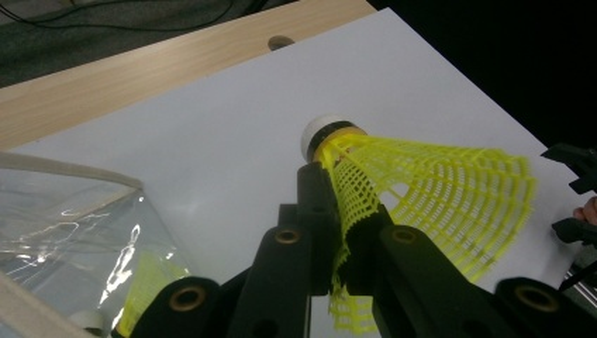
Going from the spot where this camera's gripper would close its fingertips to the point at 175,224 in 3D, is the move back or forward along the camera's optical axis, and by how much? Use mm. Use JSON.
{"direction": "forward", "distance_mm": 201}

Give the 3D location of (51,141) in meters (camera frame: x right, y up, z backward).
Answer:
(-0.264, 0.029, -0.323)

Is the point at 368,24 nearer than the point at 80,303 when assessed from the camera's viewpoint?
No

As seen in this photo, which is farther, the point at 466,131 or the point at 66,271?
the point at 466,131

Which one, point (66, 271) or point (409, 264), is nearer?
point (409, 264)

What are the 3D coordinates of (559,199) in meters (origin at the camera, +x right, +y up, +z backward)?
(0.396, -0.046, -0.460)

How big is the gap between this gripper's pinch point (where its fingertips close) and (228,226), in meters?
0.236

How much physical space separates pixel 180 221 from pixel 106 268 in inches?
2.99

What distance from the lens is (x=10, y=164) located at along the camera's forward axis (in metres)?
0.184

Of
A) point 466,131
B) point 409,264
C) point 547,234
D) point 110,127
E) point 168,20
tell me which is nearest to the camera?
point 409,264

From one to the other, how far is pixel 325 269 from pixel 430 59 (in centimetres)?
56.6

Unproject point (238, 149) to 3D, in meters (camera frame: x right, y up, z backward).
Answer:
(-0.074, 0.023, -0.372)

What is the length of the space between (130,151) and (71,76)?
14.9cm

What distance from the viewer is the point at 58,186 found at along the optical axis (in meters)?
0.301

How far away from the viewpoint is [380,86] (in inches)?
19.13

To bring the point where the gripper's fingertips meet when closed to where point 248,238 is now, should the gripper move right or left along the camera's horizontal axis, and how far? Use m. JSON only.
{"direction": "left", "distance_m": 0.064}

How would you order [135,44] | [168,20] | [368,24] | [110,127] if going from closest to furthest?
[110,127] → [368,24] → [135,44] → [168,20]

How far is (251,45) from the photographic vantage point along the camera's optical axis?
48.9 cm

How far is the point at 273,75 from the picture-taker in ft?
1.448

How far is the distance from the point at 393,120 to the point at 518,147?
22.2cm

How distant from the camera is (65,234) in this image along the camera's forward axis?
28.3cm

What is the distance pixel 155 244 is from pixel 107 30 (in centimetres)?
134.2

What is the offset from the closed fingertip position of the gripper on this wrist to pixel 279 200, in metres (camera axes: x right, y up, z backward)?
(-0.032, -0.029, -0.240)

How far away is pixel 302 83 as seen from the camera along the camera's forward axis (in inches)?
17.60

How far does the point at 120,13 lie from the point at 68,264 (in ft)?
4.666

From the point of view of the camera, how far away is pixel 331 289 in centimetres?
8.4

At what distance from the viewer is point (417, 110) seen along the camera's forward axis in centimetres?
48.0
